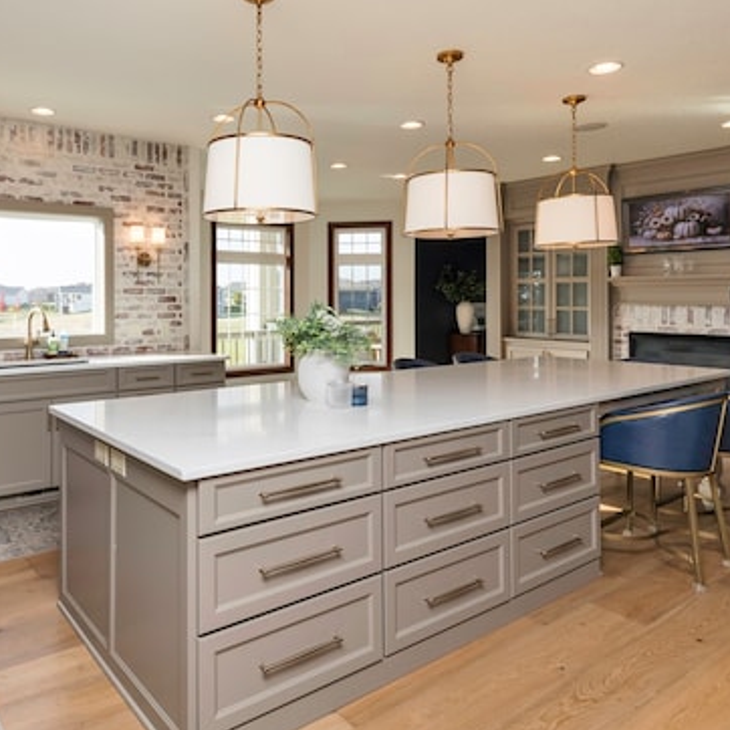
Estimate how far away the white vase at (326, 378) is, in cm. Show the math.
Opposite edges: (296, 378), (349, 378)
True size ≈ 22.1 cm
Size in the image = 349 - 296 = 53 px
Focal length ≈ 670 px
Distance from the camera = focal length · true size / size in the image = 670 · 22.1 / 53 = 279.4 cm
